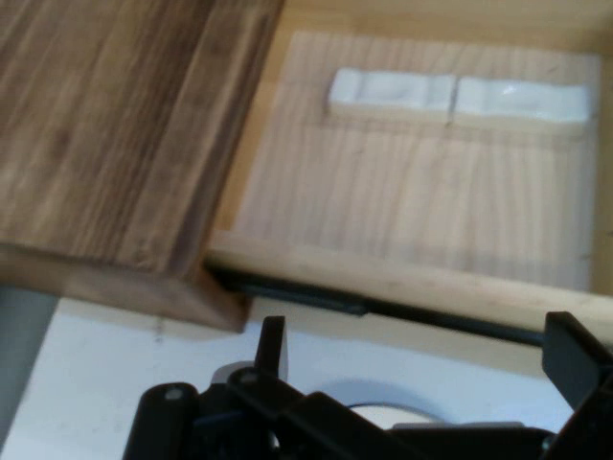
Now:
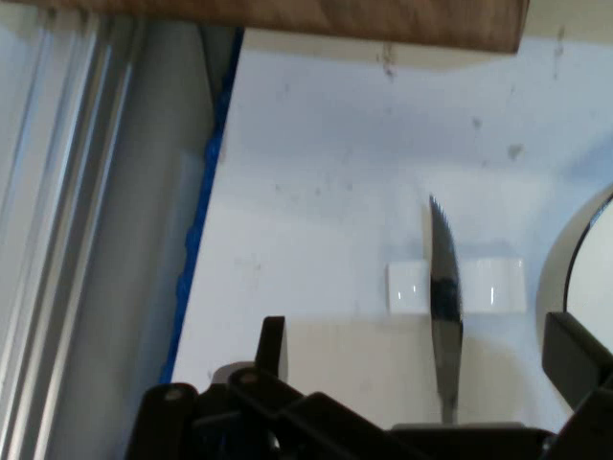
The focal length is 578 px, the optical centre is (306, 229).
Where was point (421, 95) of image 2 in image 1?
[179, 358]
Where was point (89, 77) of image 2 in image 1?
out of view
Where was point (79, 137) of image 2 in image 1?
out of view
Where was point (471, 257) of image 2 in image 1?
out of view
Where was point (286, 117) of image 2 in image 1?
[79, 369]
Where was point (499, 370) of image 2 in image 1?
out of view
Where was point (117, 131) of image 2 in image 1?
out of view
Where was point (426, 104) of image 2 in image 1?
[181, 366]
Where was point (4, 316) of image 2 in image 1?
out of view
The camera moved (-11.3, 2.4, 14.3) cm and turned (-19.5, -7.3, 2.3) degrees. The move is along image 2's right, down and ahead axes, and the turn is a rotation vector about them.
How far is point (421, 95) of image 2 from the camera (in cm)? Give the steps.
Match in image 1: (179, 358)
Lens distortion: small
With the camera's turn undone = (179, 358) rotated by (19.5, 7.3, -2.3) degrees = (258, 161)
Disparity in x = 258 − 421 = -163 px
Pixels from centre = 258 − 306 = -48 px
Depth = (focal length × move right − pixels from centre × move ahead) / disparity = (578 × (-11.3) − (-48) × 14.3) / (-163) = (-6531.4 − (-686.4)) / (-163) = -5845 / (-163) = 35.9 cm
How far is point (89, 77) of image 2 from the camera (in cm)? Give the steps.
Match in image 1: out of view, so can't triangulate
Estimated depth ≈ 43.5 cm
